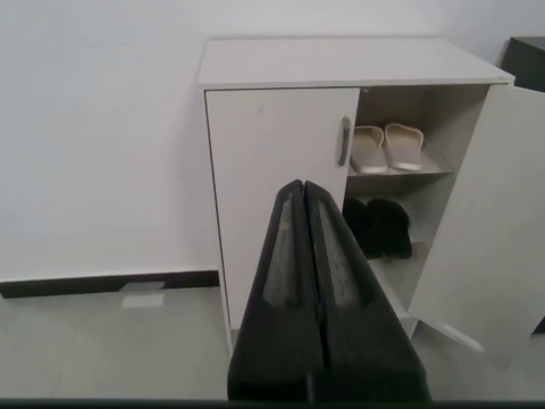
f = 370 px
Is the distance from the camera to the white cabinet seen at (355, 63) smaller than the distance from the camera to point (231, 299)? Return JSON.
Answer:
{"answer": true}
